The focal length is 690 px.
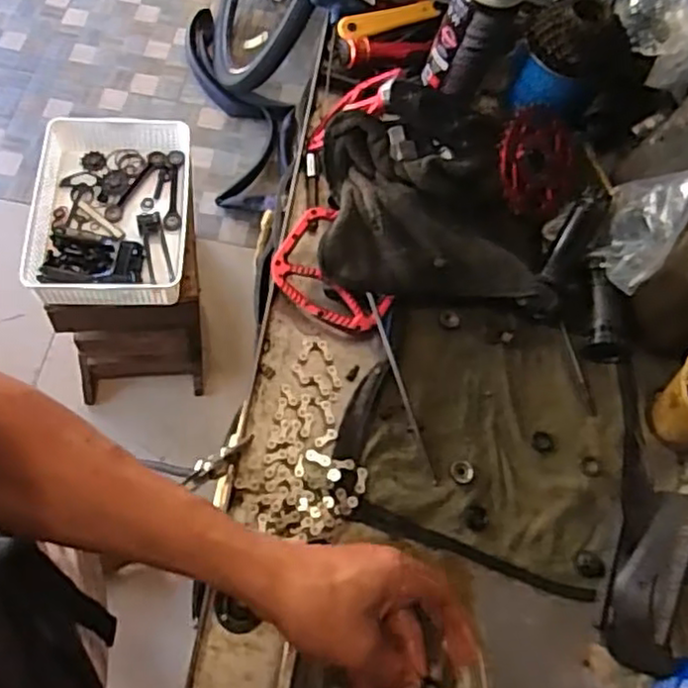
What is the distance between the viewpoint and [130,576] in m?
1.337

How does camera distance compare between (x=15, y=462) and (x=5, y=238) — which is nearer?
(x=15, y=462)

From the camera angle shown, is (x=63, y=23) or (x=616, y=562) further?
(x=63, y=23)

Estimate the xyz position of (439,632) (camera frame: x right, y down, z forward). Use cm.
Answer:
(6.8, 21.4, 57.6)

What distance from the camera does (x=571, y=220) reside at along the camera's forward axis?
27.22 inches

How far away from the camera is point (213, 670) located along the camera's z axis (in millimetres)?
542

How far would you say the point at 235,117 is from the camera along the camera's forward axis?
69.33 inches

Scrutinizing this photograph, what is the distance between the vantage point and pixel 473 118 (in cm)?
68.3

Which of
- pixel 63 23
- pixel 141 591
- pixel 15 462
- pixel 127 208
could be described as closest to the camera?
pixel 15 462

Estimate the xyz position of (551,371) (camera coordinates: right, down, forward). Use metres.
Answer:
(0.187, 0.020, 0.666)

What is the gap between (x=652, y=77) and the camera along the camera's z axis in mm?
741

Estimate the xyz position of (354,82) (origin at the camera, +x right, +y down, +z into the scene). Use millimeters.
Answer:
(12, -299, 751)

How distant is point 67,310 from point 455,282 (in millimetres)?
726

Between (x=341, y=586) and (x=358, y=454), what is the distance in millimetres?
164

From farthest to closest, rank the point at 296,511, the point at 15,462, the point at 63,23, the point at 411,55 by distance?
1. the point at 63,23
2. the point at 411,55
3. the point at 296,511
4. the point at 15,462

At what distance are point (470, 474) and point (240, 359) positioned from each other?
0.960 m

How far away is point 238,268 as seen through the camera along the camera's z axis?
1608mm

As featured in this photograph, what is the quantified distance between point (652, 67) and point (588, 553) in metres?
0.514

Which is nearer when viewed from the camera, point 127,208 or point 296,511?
point 296,511

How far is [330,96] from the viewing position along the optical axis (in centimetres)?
75.5

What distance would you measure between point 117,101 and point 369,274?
1.420 metres

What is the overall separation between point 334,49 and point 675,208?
393 millimetres

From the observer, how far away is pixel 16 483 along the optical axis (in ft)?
1.334
